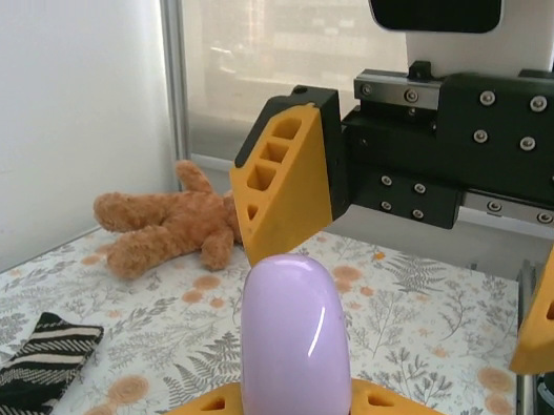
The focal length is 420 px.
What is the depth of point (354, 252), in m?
0.727
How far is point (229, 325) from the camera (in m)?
0.537
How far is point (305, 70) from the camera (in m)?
0.809
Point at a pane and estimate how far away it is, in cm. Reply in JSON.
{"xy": [252, 49], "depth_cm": 83.4}
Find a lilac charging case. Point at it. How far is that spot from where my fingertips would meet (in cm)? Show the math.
Where the fingertips would meet: at (297, 406), depth ≈ 9.3 cm
Lilac charging case: at (296, 375), depth ≈ 7.0 cm
Forward = object depth - fingertip depth = 7.0 - 9.3 = -2.3 cm
Right of the fingertips ≈ -0.1 cm
Down from the fingertips ≈ -1.4 cm
Total distance = sqrt(forward^2 + right^2 + down^2) = sqrt((-2.3)^2 + (-0.1)^2 + (-1.4)^2) = 2.7 cm
